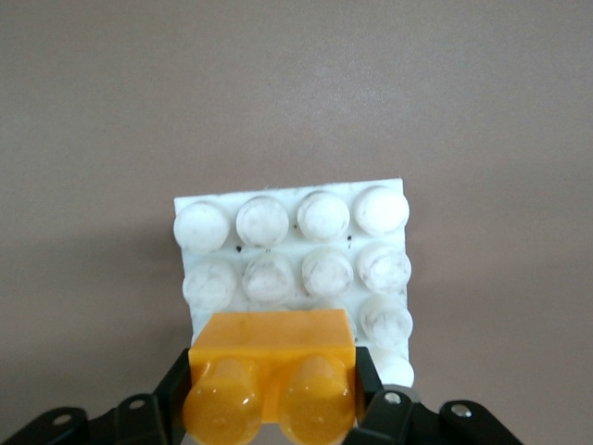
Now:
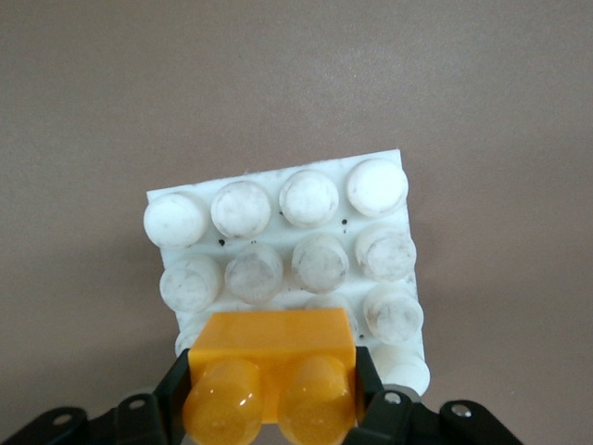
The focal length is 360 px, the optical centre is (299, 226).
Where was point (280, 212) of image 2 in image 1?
[294, 226]
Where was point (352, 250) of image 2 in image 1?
[355, 264]
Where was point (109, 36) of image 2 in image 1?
[151, 55]
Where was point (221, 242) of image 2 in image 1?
[238, 248]
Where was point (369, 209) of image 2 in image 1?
[375, 230]
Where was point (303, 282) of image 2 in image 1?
[313, 289]
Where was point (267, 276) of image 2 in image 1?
[281, 282]
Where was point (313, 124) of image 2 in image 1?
[329, 150]
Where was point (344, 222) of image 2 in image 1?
[349, 238]
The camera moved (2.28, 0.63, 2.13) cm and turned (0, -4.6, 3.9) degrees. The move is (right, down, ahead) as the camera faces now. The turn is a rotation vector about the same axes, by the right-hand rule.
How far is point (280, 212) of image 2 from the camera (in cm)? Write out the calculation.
In image 1: (294, 226)
Lens distortion: small
Without the rotation = (294, 226) rotated by (0, 4.6, -3.9) degrees = (323, 225)
Shift in x = 323 − 280 = 43 px
Pixels from centre = 323 − 299 = 24 px
Depth = (focal length × move right − pixels from centre × move ahead) / shift = (360 × 2.28 − 24 × 2.13) / 43 = (820.8 − 51.12) / 43 = 769.68 / 43 = 17.9 cm
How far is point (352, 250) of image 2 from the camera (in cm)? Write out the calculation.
In image 1: (355, 264)
Lens distortion: small
Without the rotation = (355, 264) rotated by (0, 4.6, -3.9) degrees = (388, 260)
Shift in x = 388 − 352 = 36 px
Pixels from centre = 388 − 299 = 89 px
Depth = (focal length × move right − pixels from centre × move ahead) / shift = (360 × 2.28 − 89 × 2.13) / 36 = (820.8 − 189.57) / 36 = 631.23 / 36 = 17.5 cm
